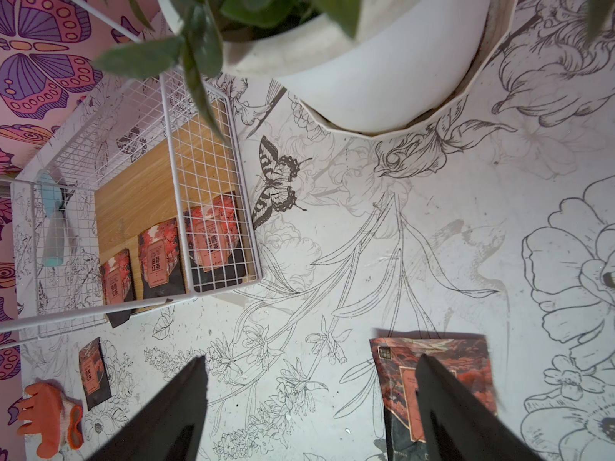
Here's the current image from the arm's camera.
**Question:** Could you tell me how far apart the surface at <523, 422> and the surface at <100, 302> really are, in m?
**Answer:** 0.539

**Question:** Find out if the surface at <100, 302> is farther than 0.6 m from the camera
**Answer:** no

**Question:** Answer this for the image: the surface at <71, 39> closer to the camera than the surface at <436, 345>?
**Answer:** no

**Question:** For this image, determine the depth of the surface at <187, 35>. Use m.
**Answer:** 0.067

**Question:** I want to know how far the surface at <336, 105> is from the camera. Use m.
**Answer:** 0.149

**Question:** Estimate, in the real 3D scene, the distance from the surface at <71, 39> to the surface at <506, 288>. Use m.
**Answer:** 0.631

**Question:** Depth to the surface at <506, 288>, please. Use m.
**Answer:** 0.167

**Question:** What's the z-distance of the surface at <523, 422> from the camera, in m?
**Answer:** 0.163

